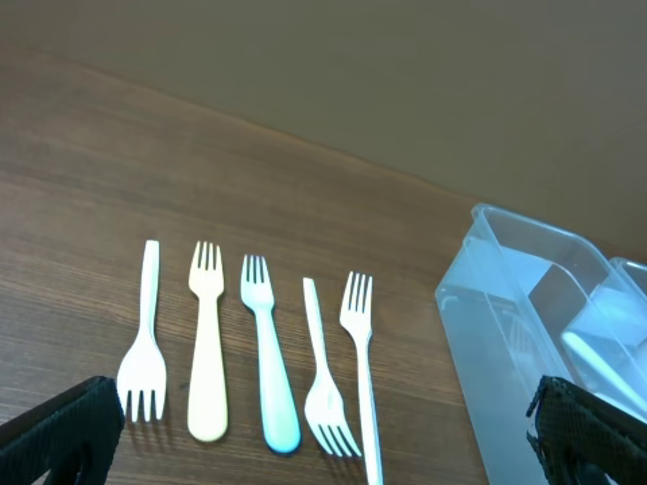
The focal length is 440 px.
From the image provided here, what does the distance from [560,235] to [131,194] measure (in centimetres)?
38.9

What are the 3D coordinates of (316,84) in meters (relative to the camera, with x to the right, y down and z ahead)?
(-0.009, -0.200, 0.552)

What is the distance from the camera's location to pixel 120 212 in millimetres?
368

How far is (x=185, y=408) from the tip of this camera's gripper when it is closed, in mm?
190

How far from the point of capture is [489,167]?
0.619m

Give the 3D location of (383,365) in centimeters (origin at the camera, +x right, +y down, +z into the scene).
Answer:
(4.6, 9.4, 33.4)

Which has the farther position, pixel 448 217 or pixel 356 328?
pixel 448 217

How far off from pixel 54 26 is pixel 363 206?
0.424m

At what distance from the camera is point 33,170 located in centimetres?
37.1

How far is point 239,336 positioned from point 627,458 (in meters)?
0.267

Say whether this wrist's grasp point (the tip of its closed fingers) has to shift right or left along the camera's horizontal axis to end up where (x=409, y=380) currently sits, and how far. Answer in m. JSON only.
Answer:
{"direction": "right", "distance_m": 0.064}

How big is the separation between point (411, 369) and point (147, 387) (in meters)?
0.193

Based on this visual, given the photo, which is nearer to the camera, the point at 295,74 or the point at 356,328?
the point at 356,328

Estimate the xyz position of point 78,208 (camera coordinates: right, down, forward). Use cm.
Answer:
(-19.7, -2.8, 35.4)

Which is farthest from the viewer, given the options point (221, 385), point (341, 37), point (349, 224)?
point (341, 37)

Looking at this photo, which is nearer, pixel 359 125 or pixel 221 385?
pixel 221 385

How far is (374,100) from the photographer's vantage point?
56.3 cm

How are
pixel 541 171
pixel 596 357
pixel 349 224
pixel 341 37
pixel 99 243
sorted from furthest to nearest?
pixel 541 171 → pixel 341 37 → pixel 349 224 → pixel 596 357 → pixel 99 243

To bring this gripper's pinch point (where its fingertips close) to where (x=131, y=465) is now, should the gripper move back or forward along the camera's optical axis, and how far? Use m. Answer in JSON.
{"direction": "forward", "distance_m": 0.127}

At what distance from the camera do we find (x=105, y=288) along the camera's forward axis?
11.86 inches

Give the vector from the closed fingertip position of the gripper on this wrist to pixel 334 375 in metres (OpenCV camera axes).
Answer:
(0.008, 0.060, 0.216)

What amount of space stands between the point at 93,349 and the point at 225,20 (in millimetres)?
405

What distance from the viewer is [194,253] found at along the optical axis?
1.175 feet

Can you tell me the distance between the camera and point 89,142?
0.431 meters

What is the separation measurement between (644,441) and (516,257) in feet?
1.221

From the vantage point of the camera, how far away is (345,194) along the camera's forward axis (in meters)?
0.529

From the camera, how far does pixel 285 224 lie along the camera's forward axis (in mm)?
437
